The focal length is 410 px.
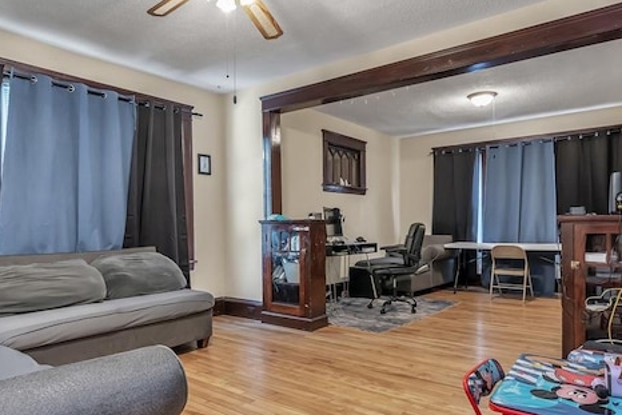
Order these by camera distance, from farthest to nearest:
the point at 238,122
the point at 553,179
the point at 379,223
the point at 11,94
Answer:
the point at 379,223 > the point at 553,179 > the point at 238,122 > the point at 11,94

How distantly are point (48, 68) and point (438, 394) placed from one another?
3.97 metres

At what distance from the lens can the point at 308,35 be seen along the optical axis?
3528mm

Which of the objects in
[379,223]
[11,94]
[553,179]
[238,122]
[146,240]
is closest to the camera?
[11,94]

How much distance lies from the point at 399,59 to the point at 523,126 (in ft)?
11.9

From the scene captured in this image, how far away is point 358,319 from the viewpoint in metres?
4.48

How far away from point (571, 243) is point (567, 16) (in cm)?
155

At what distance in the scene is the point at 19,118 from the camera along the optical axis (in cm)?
337

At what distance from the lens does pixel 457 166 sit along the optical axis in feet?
22.5

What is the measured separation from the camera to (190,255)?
14.7ft

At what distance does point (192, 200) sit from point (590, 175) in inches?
207

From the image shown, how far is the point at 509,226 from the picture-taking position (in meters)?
6.33

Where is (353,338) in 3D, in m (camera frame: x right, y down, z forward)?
(0.39, 1.22, 3.78)

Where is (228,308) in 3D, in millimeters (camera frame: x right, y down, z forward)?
(-959, 1201, 4865)

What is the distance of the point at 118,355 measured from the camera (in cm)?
105

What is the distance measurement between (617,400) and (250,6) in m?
2.58

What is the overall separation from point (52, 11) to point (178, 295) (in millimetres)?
2296

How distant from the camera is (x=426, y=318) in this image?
4491mm

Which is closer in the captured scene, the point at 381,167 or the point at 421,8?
the point at 421,8

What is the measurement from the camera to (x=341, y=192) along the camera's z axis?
20.7 feet

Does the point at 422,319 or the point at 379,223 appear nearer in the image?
the point at 422,319

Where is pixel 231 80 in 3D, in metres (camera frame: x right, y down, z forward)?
(-0.85, -1.36, 4.60)
